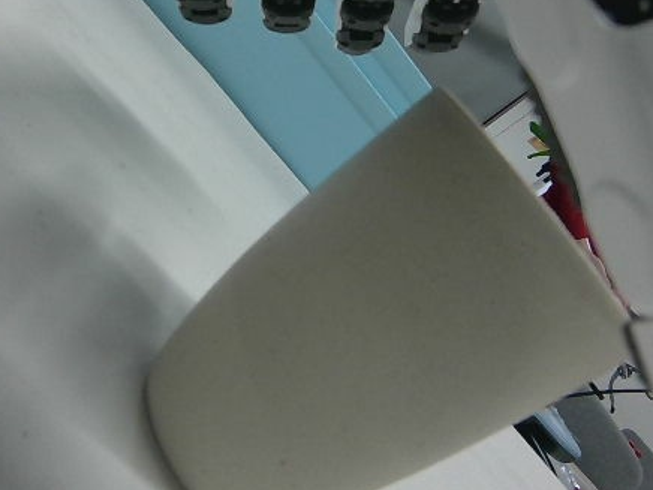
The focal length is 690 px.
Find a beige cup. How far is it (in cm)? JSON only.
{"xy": [418, 306], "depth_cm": 13.5}
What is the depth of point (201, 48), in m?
0.49
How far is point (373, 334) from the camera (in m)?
0.14
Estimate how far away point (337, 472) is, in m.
0.15
